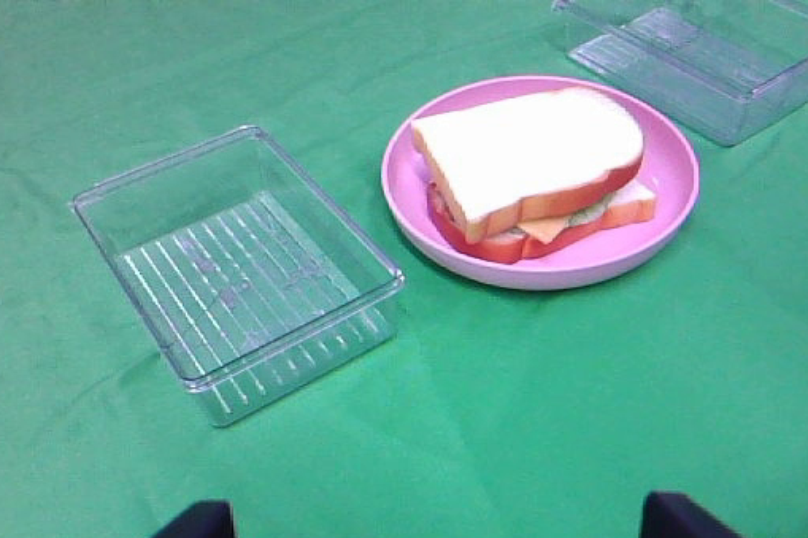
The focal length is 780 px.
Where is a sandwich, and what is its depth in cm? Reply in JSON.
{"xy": [534, 173], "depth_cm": 48.7}
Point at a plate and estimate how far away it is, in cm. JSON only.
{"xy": [604, 254], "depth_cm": 50.2}
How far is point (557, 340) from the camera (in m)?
0.466
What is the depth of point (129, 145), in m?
0.609
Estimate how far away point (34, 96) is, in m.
0.660
